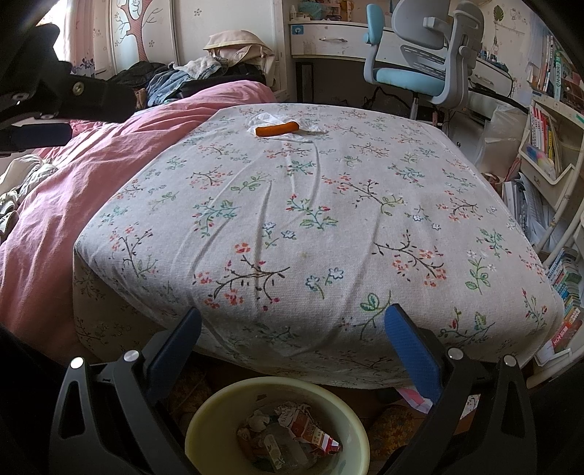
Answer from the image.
- For this photo, is the floral bed sheet at (310, 219) or the surface at (333, 84) closer to the camera? Format: JSON
- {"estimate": "floral bed sheet at (310, 219)"}
- From the camera, how far is the pale yellow bin at (277, 395), in centimeters? Round it. Format: JSON
- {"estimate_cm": 29}
- As seen in the photo, which lies farther from the camera: the surface at (270, 67) or the crumpled white tissue at (264, 119)? Format: JSON
- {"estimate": "surface at (270, 67)"}
